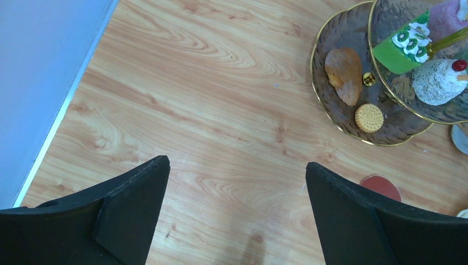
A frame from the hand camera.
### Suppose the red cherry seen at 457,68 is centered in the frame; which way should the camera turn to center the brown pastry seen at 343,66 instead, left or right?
left

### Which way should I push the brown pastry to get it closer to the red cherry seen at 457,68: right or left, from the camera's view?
right

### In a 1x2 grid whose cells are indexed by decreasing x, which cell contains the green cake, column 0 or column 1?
column 0

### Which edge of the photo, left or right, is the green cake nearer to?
right

